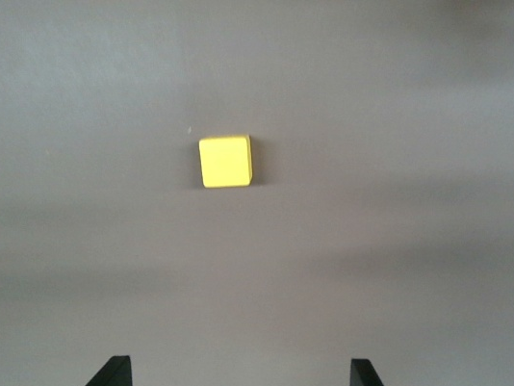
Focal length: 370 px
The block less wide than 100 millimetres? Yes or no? Yes.
